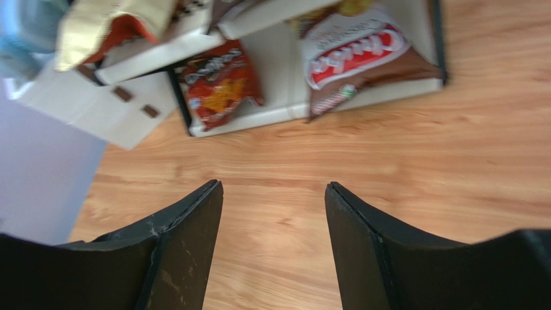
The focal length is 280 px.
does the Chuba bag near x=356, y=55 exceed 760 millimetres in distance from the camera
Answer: no
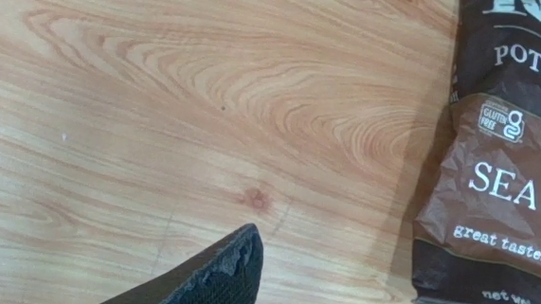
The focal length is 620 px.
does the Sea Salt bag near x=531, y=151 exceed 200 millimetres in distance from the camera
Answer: yes
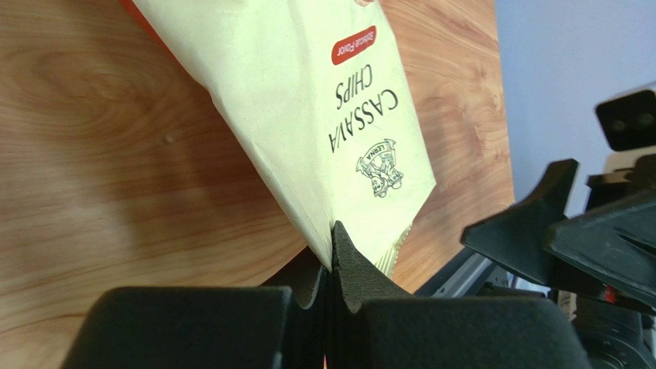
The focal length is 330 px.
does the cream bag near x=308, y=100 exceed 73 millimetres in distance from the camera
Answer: yes
